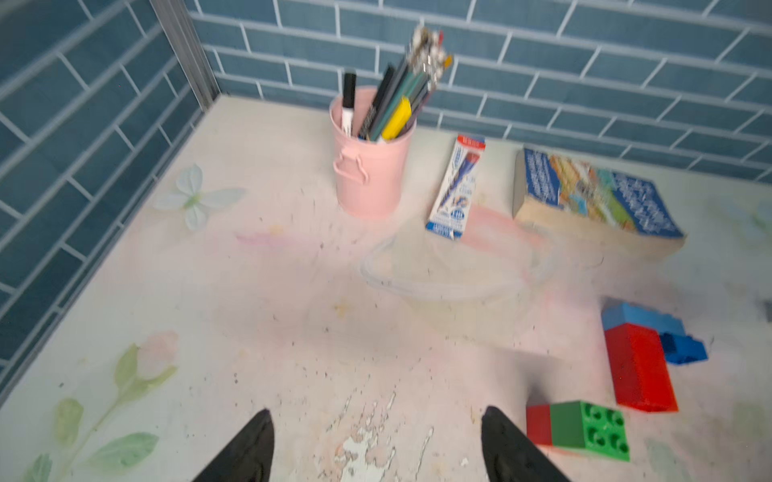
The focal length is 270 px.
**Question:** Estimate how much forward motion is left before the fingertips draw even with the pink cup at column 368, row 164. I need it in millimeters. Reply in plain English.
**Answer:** In the pointing direction, the distance still to close between the jaws and the pink cup at column 368, row 164 is 254 millimeters.

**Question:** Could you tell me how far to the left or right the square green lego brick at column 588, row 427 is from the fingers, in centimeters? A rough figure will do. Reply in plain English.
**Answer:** The sideways correction needed to align the end effector with the square green lego brick at column 588, row 427 is 16 centimeters right.

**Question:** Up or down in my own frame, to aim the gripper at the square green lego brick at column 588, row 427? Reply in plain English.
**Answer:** To aim directly at the square green lego brick at column 588, row 427, the end effector must shift, in its own frame, down.

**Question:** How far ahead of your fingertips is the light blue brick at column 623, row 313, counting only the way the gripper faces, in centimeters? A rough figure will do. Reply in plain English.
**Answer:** Along the tool axis, the light blue brick at column 623, row 313 sits beyond the tool tip by 18 centimeters.

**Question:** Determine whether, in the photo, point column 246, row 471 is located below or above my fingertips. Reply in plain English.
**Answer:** Point column 246, row 471 appears below the fingertips in the photo.

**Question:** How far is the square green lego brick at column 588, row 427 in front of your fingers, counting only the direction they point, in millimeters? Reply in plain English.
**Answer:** Measured along the approach axis, the fingertips are short of the square green lego brick at column 588, row 427 by 65 millimeters.

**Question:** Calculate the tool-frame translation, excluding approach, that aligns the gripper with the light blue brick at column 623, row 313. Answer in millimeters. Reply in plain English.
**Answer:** The sideways and vertical offset from the gripper's axis to the light blue brick at column 623, row 313 is 273 millimeters right and 99 millimeters down.

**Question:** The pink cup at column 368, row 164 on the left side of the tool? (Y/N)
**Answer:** Y

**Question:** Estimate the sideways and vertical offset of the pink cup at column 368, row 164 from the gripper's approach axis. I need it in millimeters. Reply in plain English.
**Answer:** To line the gripper up with the pink cup at column 368, row 164 in its own frame, it should move 10 millimeters left and 38 millimeters up.

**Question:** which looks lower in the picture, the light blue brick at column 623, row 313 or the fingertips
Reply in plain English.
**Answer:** In the picture, the fingertips appear lower than the light blue brick at column 623, row 313.

